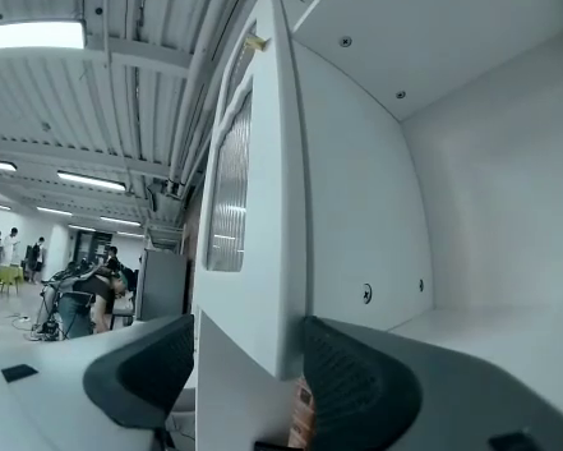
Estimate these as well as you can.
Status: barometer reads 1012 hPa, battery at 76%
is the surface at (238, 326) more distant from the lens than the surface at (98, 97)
no
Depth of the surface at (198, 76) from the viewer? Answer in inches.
39.2 inches
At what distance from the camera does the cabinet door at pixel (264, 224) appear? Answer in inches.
4.5 inches
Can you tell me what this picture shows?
A dark two-fingered gripper is at the edge of a white cabinet door with a ribbed glass panel, with people and equipment in a large room behind it.
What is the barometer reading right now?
1012 hPa
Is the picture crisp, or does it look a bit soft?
A bit soft
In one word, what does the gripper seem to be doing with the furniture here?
Opening
